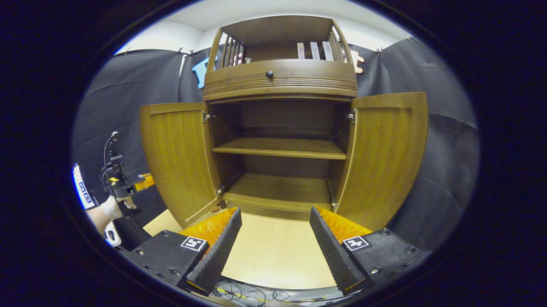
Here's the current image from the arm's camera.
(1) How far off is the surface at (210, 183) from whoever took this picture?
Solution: roughly 57.1 cm
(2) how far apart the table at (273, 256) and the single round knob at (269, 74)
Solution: roughly 73.6 cm
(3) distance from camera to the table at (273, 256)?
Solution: roughly 38.8 cm
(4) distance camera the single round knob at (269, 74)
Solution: roughly 36.7 cm
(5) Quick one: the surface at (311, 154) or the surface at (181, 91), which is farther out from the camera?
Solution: the surface at (181, 91)
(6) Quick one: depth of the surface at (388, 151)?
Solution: roughly 21.2 cm
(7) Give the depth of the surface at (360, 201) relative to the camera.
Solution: roughly 32.6 cm
